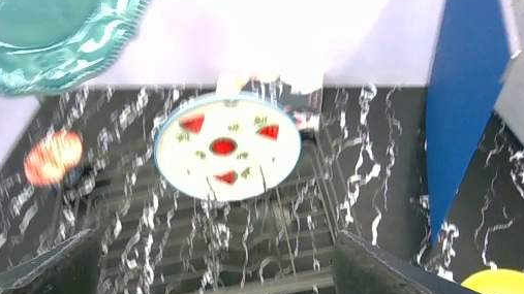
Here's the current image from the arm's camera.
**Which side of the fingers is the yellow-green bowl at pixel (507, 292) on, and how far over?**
Right by 32.5 cm

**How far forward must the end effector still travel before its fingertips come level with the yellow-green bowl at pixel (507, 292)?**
11.5 cm

